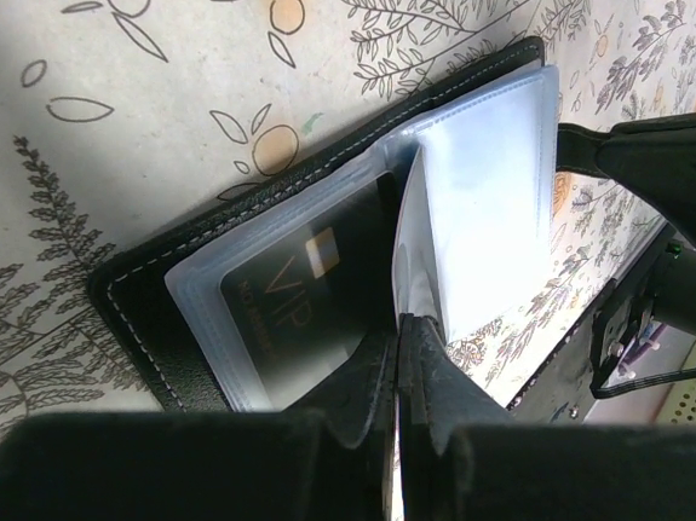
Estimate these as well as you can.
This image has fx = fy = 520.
### How much distance separates the camera from the point at (47, 225)? A rough figure will do.
About 4 inches.

### distance the point at (47, 225) and the point at (678, 261)
A rough figure will do.
About 16 inches.

### Check which of the point at (645, 68) and the point at (678, 294) is farther from the camera.
The point at (678, 294).

